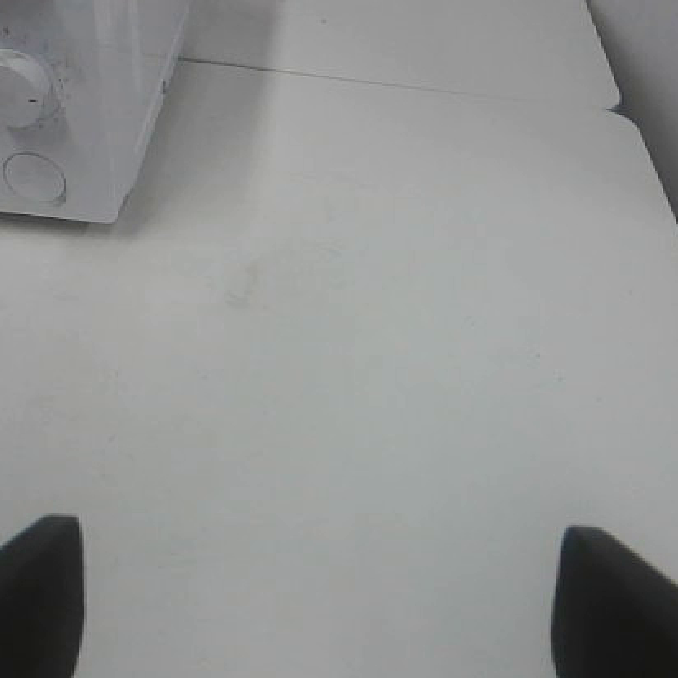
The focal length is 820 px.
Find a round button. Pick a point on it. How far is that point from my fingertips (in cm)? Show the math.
Where the fingertips would meet: at (331, 577), depth ≈ 12.0 cm
Round button: at (35, 176), depth ≈ 48.5 cm
Forward = object depth - fingertip depth = 48.5 - 12.0 = 36.5 cm
Right of the fingertips ≈ -17.3 cm
Down from the fingertips ≈ -14.1 cm
Distance = sqrt(forward^2 + right^2 + down^2) = sqrt(36.5^2 + (-17.3)^2 + (-14.1)^2) = 42.8 cm
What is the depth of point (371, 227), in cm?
55.3
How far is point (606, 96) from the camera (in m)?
0.70
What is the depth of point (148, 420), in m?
0.43
